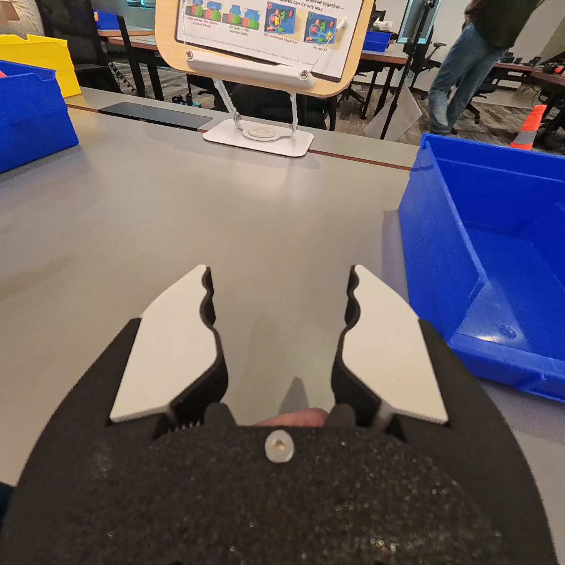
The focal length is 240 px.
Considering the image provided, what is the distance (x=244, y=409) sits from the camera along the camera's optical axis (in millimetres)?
170

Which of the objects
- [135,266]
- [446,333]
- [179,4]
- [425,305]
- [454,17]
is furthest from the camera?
[454,17]

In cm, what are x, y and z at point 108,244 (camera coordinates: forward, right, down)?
(26.9, -19.8, -4.3)

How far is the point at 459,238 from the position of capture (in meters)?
0.161

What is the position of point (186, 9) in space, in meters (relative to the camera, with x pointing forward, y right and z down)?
(0.381, -0.155, -0.439)

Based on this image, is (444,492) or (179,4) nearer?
(444,492)

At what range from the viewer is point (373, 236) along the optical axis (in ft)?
1.065

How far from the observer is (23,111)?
1.107ft

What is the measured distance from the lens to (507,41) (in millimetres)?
1852

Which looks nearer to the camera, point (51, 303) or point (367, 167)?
point (51, 303)

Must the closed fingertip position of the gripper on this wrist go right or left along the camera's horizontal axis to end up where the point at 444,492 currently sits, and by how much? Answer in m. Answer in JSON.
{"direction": "right", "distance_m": 0.030}

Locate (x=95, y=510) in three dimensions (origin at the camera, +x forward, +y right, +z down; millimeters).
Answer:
(41, -32, 39)

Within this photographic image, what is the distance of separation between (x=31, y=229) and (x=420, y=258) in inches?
16.96

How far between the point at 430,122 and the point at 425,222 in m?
3.221

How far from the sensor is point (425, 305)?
202 mm

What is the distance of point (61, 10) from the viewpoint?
42.08 inches

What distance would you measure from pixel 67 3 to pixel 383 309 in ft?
6.139

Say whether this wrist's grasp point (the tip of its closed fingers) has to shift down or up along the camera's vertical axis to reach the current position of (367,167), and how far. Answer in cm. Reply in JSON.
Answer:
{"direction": "up", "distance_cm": 22.3}

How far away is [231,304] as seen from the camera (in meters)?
0.229

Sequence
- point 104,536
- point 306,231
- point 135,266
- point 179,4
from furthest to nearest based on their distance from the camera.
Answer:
point 179,4
point 306,231
point 135,266
point 104,536

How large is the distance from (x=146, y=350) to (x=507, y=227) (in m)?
0.481

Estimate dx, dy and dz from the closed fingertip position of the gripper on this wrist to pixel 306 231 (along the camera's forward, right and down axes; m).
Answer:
(0.176, 0.033, -0.060)

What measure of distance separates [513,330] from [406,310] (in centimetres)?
23.3

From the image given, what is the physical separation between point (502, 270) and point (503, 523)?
13.83 inches

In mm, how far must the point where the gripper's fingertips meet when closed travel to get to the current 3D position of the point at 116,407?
102

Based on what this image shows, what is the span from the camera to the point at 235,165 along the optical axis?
1.424 feet

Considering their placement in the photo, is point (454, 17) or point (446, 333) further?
point (454, 17)
